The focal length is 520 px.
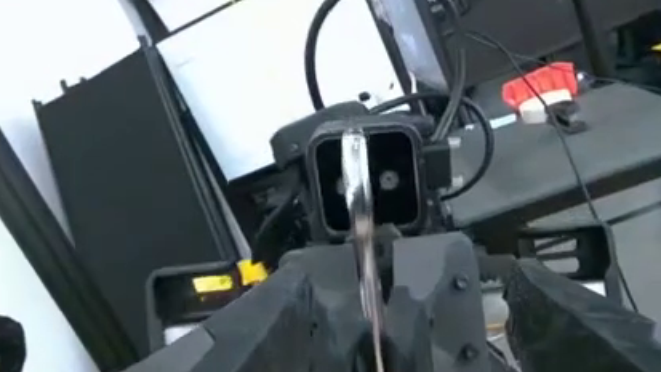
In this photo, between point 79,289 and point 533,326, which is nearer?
point 533,326

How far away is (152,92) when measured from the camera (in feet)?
9.042

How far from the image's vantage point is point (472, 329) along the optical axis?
0.571ft

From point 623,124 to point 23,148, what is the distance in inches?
115.68

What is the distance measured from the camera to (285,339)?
8.1 cm

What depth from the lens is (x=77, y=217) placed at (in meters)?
2.888

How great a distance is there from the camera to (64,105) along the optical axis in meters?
2.876

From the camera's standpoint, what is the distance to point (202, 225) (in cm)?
275.8

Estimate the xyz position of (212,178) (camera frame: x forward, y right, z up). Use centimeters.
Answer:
(305.5, -67.7, 4.2)

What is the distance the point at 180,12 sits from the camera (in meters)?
3.288

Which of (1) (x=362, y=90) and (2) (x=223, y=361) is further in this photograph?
(1) (x=362, y=90)

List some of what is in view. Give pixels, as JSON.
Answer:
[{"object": "wrench", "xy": [360, 222]}]

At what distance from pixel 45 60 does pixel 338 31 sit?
1779 mm

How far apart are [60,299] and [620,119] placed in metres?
0.976

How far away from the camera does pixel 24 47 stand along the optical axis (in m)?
3.171

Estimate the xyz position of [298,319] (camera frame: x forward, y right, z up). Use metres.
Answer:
(0.089, -0.005, -0.023)

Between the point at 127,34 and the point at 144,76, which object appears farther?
the point at 127,34

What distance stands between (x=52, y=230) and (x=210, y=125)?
8.397 ft
